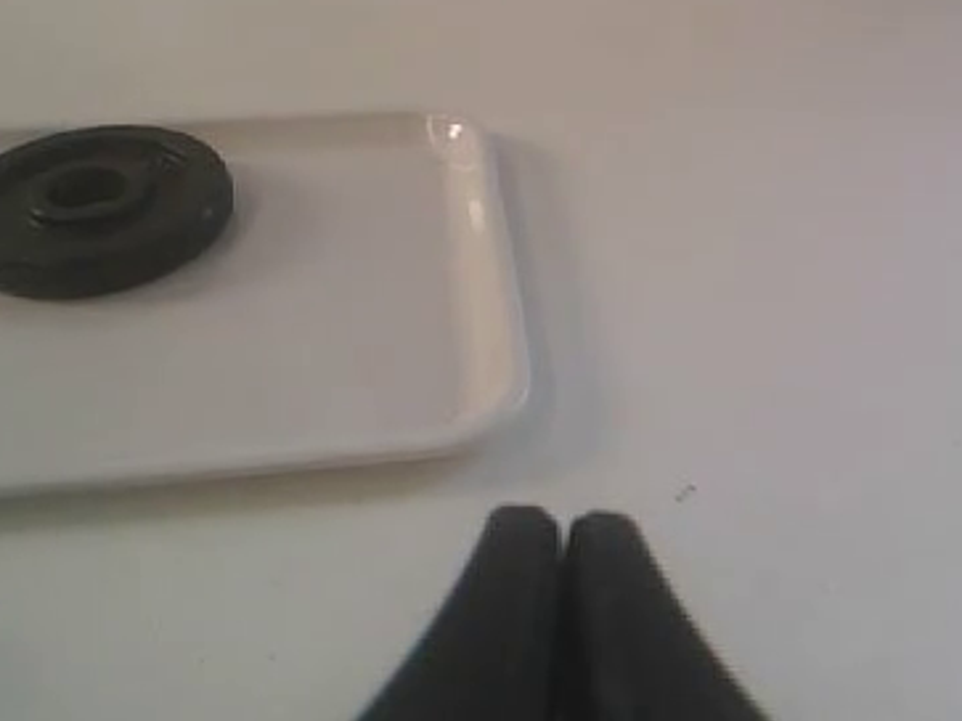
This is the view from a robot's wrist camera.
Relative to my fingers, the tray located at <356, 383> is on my left.
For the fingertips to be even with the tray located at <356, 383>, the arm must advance 25.7 centimetres.
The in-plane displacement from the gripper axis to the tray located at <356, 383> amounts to 5.9 centimetres left and 10.6 centimetres down.
